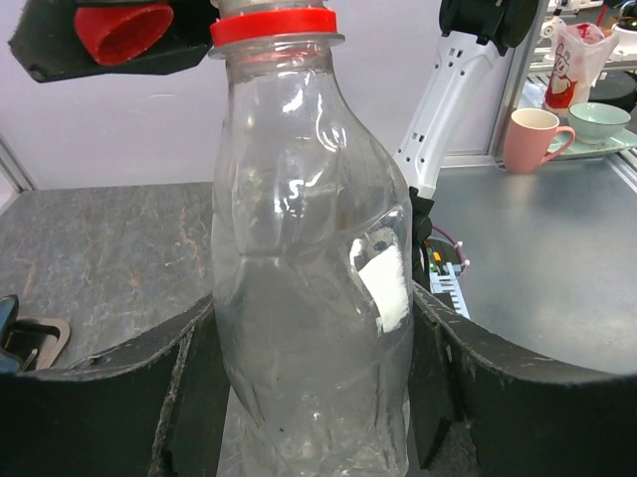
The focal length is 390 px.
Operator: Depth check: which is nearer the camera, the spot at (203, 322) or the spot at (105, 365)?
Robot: spot at (105, 365)
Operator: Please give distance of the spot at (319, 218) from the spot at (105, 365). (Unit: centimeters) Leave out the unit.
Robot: 5.3
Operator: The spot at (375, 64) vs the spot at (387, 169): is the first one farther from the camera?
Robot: Yes.
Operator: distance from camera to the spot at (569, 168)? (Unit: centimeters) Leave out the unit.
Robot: 77.4
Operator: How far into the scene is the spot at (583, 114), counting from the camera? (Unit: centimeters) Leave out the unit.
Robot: 80.7
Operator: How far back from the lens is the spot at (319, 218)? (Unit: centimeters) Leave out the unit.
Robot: 9.0
